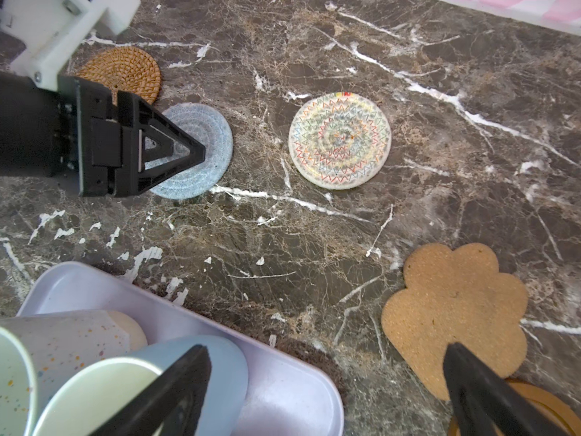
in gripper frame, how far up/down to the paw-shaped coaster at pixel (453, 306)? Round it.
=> 0.07 m down.
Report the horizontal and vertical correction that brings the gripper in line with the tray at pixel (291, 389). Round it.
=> 0.03 m to the left / 0.13 m down.
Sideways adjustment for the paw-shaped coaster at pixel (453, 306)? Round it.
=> 0.12 m to the right.
